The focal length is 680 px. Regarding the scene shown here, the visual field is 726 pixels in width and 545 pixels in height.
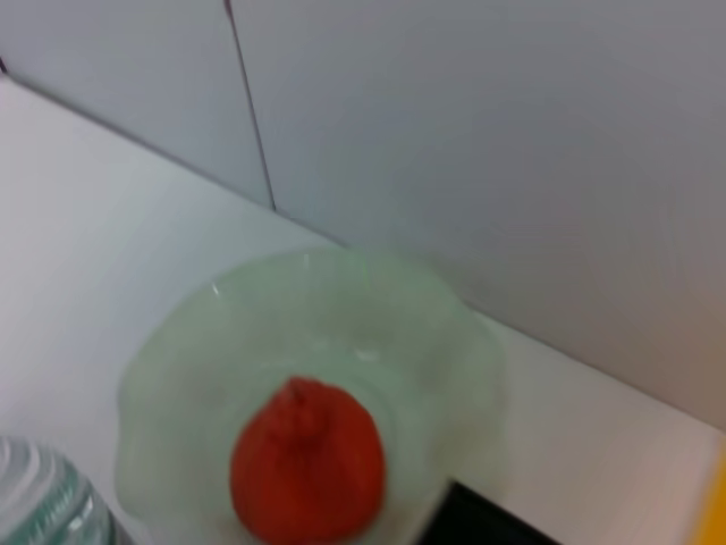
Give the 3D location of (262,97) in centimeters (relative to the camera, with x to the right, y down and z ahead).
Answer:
(-7.7, -12.5, 48.8)

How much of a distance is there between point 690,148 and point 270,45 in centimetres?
26.6

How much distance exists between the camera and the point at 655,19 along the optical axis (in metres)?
0.284

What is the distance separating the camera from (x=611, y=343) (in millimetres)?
418

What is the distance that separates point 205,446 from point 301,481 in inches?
3.29

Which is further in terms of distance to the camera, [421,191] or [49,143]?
[49,143]

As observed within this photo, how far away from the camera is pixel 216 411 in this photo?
0.421 m

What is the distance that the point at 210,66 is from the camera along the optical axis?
0.505 metres

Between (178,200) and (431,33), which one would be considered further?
(178,200)

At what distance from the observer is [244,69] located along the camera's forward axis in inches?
18.97

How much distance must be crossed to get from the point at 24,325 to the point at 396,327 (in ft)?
0.901

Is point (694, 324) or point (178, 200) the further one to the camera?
point (178, 200)

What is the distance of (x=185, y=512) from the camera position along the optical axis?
385 mm

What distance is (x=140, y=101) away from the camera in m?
0.608

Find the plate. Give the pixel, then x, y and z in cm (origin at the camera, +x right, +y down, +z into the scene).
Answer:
[454, 375], at (5.2, 6.2, 42.3)

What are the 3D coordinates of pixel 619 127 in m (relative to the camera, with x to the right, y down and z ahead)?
(0.117, -0.069, 0.326)

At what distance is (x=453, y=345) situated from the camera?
430 mm

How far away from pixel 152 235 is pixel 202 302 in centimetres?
15.8
